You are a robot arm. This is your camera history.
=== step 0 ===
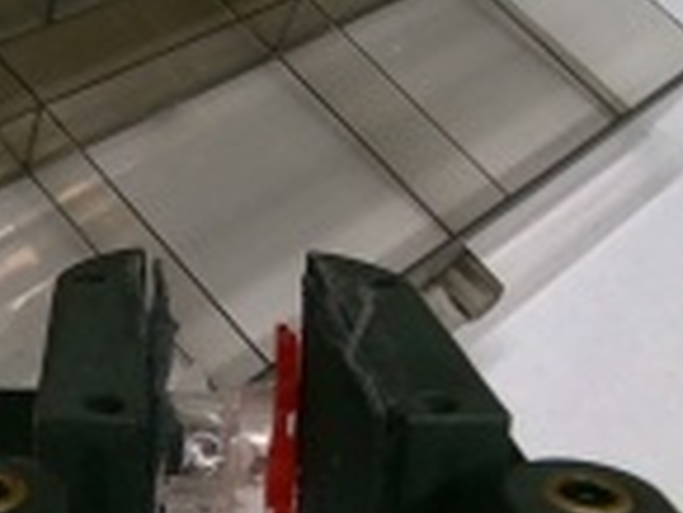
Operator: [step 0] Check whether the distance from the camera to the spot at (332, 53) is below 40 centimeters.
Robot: Yes
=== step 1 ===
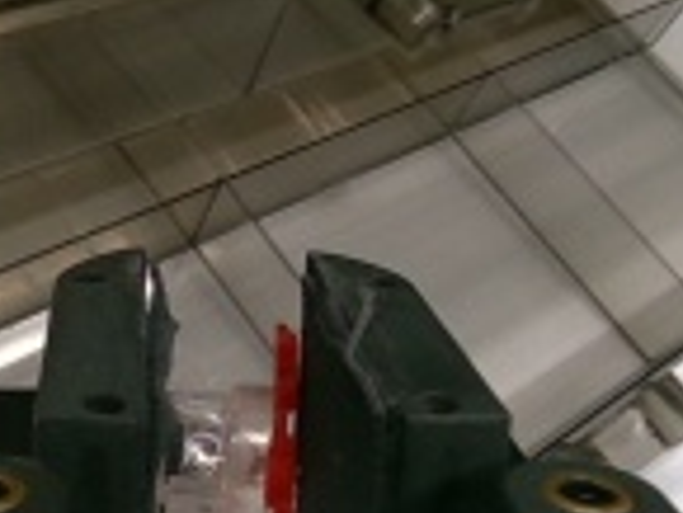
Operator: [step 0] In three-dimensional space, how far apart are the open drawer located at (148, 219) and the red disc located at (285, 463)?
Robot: 11.1 centimeters
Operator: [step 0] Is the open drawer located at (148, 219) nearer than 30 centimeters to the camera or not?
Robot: Yes
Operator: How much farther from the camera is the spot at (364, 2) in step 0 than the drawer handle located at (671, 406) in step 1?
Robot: 7.4 centimeters
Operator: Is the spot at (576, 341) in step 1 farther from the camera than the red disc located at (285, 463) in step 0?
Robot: Yes
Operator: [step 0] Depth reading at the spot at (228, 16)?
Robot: 21.3 centimeters
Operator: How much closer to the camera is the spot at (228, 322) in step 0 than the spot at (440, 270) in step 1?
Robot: 2.9 centimeters
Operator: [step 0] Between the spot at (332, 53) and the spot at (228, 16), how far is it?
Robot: 4.1 centimeters
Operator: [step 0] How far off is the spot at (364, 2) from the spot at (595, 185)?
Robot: 7.0 centimeters
